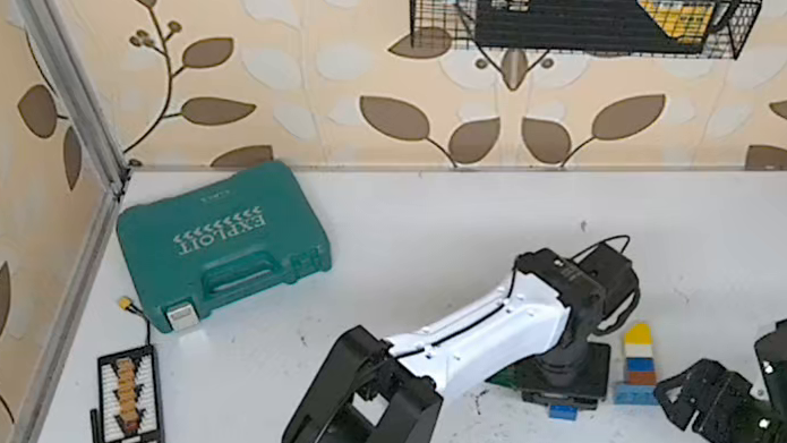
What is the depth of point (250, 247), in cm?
107.7
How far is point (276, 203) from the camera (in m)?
1.132
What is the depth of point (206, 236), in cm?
108.6
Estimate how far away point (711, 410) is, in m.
0.717
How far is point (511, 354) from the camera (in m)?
0.692
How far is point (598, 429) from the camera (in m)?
0.971
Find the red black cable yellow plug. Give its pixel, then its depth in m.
(148, 341), 1.036 m
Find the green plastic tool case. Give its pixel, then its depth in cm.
(199, 254), 107.3 cm
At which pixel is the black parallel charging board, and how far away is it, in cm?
(136, 406), 97.0 cm
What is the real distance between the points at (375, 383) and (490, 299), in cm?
12.5
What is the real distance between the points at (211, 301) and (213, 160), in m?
0.300
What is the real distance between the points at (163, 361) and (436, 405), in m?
0.575
